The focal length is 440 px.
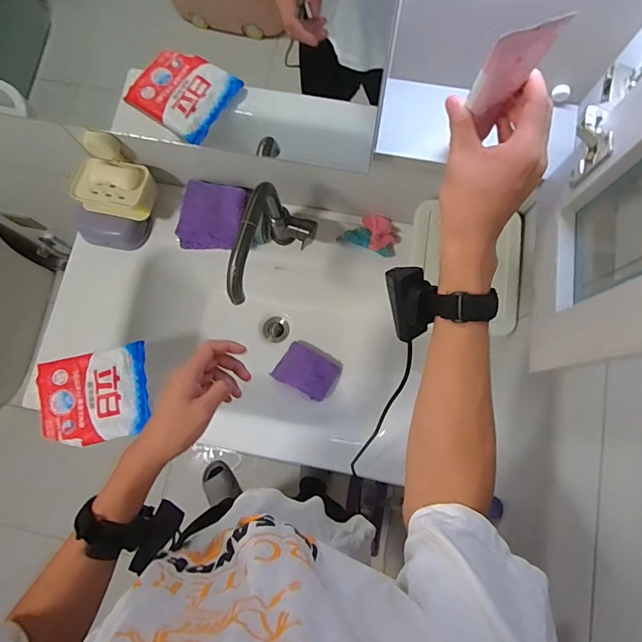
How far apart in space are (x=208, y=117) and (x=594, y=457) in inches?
34.98

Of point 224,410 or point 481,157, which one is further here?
point 224,410

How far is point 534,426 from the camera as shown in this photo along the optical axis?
0.546 m

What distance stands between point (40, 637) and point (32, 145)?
131.3 cm

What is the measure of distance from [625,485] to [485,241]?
245 mm

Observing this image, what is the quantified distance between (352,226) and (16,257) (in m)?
1.133

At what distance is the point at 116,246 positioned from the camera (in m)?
0.853

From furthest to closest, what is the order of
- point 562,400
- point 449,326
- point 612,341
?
point 562,400
point 449,326
point 612,341

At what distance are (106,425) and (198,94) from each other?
68.0 centimetres

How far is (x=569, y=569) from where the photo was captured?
1.401 ft

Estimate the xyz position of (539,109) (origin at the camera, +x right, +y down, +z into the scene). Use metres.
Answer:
(0.171, -0.165, 0.341)

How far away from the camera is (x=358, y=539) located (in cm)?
62.3

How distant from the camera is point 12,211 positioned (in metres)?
1.286

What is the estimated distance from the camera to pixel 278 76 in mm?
1991

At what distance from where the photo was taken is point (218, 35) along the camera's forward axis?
1.913 metres

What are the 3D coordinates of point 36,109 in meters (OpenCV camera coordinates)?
(-1.194, -0.890, 1.835)

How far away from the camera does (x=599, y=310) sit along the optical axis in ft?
1.082

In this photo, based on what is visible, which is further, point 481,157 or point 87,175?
point 87,175

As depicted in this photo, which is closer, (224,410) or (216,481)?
(224,410)

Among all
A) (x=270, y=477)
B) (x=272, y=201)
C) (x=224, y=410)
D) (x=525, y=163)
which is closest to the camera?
(x=525, y=163)

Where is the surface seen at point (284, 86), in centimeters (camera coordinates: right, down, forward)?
(-16.8, -108.1, 201.1)

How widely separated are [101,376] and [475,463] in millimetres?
665

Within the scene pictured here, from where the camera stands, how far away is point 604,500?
39.7 centimetres
